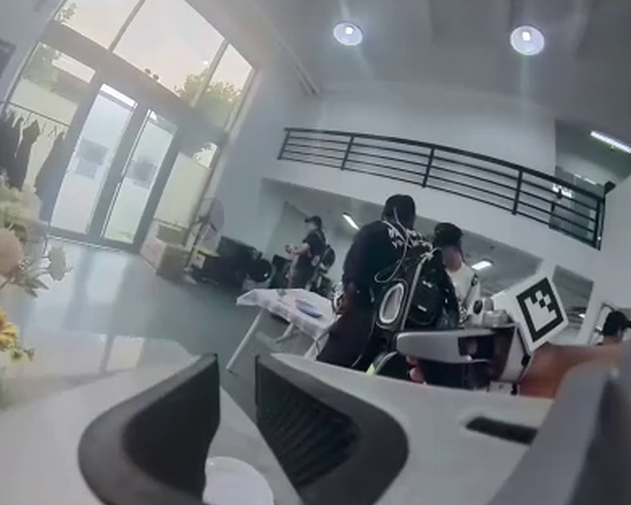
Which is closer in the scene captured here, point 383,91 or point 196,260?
point 196,260

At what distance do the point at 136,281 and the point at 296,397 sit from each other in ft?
11.017

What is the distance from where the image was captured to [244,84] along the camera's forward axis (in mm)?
4198

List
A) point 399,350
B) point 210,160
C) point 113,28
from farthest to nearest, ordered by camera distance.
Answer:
point 210,160 → point 113,28 → point 399,350

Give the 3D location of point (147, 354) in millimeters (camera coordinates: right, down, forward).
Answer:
(-450, 304, 545)

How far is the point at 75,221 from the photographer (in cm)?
231.5

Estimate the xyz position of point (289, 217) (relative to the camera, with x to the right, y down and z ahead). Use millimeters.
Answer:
(-625, -893, 6075)

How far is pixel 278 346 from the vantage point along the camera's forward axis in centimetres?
183.6

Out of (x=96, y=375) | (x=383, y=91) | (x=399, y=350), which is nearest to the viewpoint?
(x=399, y=350)

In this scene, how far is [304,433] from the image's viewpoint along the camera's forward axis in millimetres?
78

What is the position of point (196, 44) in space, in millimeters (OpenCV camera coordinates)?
(-1770, -3615, 2949)

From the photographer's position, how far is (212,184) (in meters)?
4.198

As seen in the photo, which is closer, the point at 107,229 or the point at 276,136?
the point at 107,229

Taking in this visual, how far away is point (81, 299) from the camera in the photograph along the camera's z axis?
1.536m

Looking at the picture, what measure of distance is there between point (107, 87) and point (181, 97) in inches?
50.79

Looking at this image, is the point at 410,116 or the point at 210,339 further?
the point at 410,116

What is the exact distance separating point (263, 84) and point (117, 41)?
9.955ft

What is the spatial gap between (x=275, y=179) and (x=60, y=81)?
14.428ft

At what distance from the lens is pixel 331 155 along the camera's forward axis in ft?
16.300

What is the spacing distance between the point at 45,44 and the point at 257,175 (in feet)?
14.453

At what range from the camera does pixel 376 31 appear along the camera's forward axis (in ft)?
11.843

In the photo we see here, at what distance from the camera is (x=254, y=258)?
4757mm

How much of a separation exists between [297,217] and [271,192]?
0.908 metres
